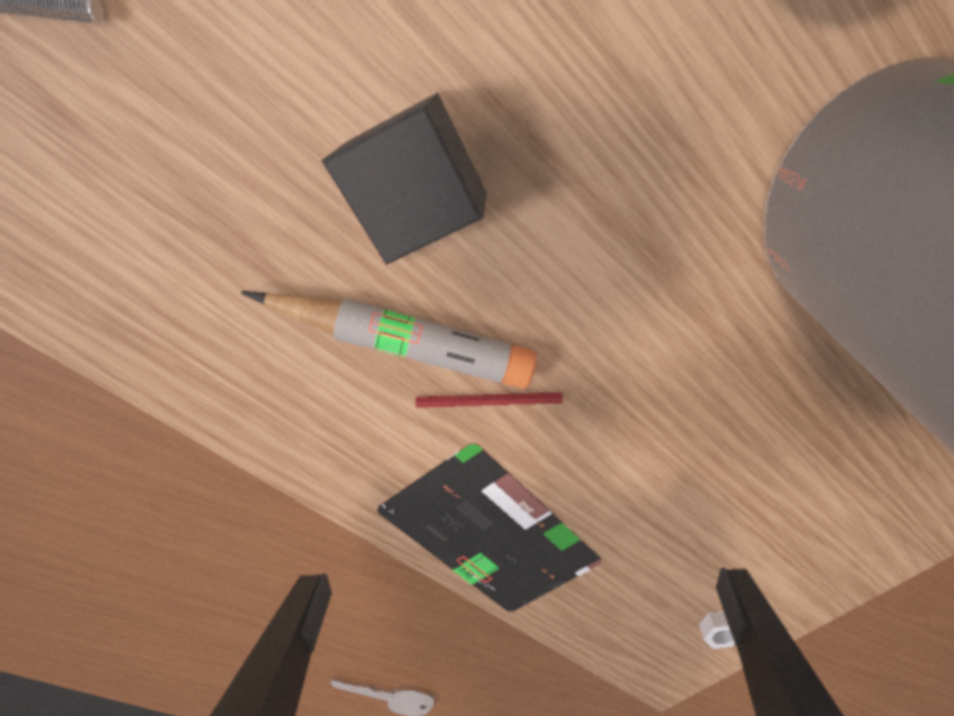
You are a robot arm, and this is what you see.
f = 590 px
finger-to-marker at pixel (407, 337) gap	0.083 metres
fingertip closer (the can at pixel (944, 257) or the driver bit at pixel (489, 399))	the driver bit
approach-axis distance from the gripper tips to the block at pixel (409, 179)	0.052 metres
